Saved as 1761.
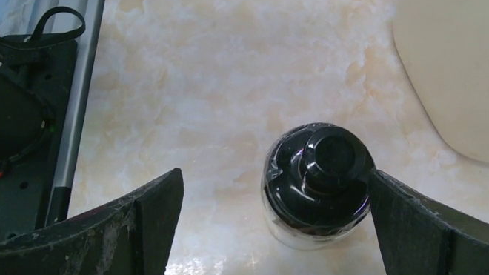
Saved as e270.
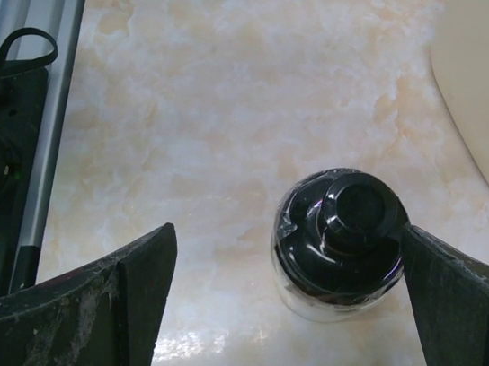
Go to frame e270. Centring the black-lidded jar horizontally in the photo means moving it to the left.
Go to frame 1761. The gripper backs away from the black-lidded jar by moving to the left.
